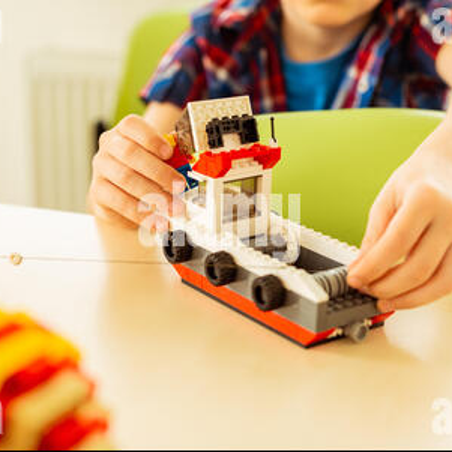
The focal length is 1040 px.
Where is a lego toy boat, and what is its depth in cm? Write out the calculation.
Position in the image: (256, 235)
Endpoints: (180, 120), (328, 340)
Size in pixels = √((328 − 180)² + (340 − 120)²) = 265 px
Actual size ≈ 19.0 cm
Distance = focal length × actual size / size in pixels = 1040 × 19.0 / 265 = 74.6 cm
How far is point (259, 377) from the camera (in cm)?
68.5
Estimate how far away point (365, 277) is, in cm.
70.5
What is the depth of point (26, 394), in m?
0.574
